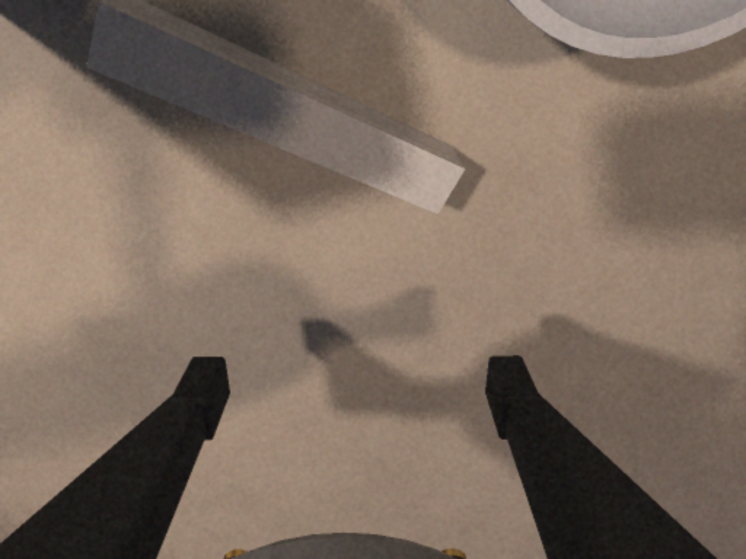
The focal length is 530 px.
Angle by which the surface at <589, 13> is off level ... 74°
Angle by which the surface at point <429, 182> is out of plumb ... 90°
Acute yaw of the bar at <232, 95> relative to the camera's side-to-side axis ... 26°
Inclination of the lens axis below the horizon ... 56°
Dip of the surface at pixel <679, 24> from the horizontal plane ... 85°
